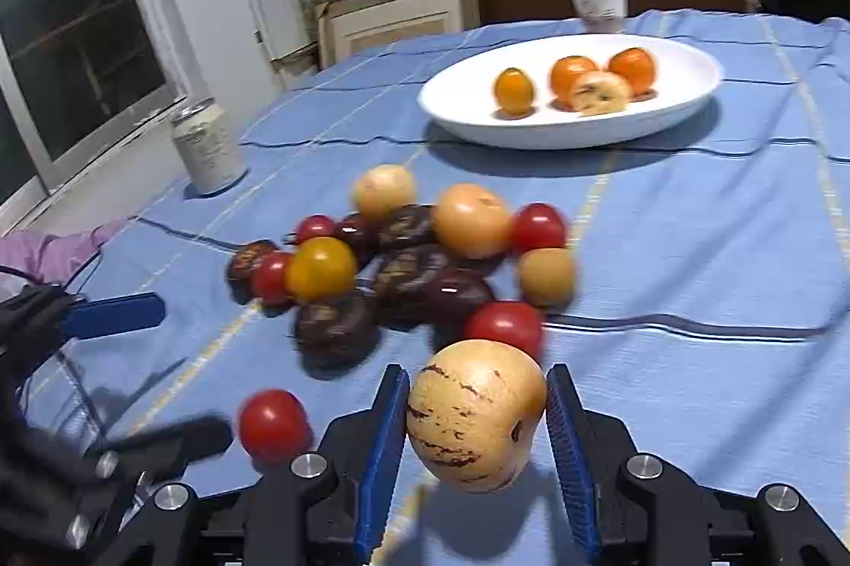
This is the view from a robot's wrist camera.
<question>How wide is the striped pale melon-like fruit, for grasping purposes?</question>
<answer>Approx. 3.2 centimeters</answer>
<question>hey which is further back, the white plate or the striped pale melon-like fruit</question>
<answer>The white plate</answer>
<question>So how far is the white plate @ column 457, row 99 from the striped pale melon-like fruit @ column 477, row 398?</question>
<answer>Approx. 35.3 centimeters</answer>
